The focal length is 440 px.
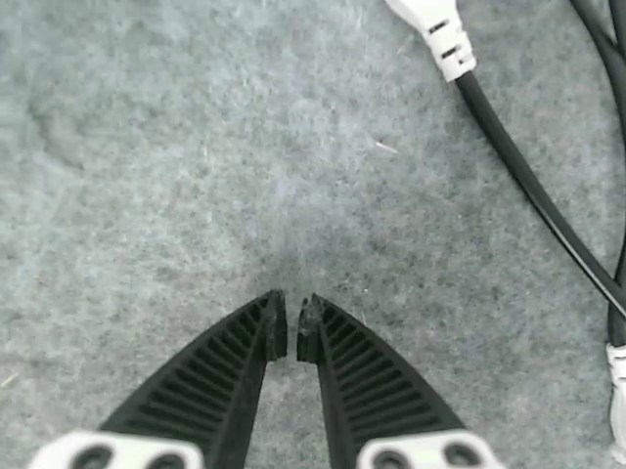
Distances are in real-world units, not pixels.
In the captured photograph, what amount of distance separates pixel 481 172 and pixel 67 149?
11.6 centimetres

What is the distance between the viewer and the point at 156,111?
11.8 centimetres

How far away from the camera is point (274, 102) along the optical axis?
122 millimetres

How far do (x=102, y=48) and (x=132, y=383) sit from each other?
9.1 centimetres

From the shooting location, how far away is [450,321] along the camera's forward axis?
137mm

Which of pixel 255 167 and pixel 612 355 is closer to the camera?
pixel 255 167

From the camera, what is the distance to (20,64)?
0.113 metres

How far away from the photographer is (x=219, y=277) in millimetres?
125

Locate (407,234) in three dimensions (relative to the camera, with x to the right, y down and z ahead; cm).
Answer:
(2.9, 0.2, 13.2)

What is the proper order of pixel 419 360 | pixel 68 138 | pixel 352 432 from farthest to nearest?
pixel 419 360 > pixel 68 138 > pixel 352 432

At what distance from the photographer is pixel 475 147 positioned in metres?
0.131

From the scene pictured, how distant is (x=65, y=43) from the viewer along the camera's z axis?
0.372ft

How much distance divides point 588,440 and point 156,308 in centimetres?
14.7

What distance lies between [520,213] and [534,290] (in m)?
0.025

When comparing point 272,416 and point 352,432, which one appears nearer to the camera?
point 352,432

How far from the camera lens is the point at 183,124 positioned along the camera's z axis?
119 mm

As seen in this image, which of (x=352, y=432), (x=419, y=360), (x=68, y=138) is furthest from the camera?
(x=419, y=360)

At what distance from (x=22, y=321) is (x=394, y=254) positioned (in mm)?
105

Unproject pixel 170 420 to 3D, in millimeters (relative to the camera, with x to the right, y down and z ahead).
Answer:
(-25, 35, 82)

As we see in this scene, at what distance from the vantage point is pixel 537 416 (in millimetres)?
145

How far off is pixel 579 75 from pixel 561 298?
6.8 cm

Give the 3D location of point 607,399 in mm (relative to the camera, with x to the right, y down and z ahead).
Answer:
(100, 57, 148)

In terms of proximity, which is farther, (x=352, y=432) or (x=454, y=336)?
(x=454, y=336)
